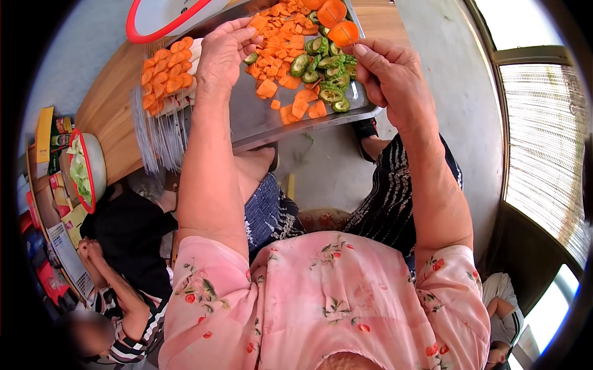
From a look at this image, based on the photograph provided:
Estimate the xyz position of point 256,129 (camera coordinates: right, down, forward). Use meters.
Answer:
(-0.108, -0.110, 0.382)

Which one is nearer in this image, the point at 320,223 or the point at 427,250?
the point at 427,250

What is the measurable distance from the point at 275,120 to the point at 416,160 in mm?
275

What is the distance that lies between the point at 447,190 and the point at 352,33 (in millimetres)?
213

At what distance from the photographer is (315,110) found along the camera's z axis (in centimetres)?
35.2

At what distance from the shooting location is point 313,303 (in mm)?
205

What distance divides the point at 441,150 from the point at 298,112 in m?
0.269

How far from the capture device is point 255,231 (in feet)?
0.996

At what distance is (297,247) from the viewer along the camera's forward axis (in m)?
0.311

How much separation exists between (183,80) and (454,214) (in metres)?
0.486

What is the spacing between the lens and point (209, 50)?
17.0 centimetres

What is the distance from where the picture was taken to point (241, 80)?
340 mm

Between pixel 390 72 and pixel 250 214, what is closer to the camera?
pixel 390 72

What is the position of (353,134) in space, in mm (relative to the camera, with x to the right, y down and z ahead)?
(161, -166, 648)

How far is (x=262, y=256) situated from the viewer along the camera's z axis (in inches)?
11.37

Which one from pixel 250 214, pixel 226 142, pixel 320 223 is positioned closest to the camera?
pixel 226 142

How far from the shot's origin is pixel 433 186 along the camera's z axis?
7.43 inches

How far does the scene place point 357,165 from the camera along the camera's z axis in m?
0.703

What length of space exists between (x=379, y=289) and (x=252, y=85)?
1.358 ft

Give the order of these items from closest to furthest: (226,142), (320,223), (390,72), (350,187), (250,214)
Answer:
(390,72)
(226,142)
(250,214)
(320,223)
(350,187)

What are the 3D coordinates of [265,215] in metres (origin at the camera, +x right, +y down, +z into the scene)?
(-0.075, 0.060, 0.326)

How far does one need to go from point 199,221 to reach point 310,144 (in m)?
0.540
